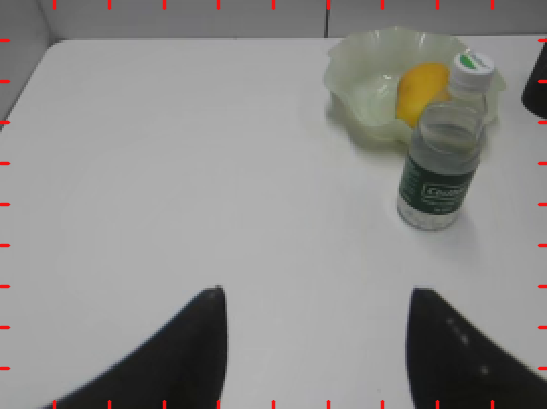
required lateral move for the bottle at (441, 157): Right.
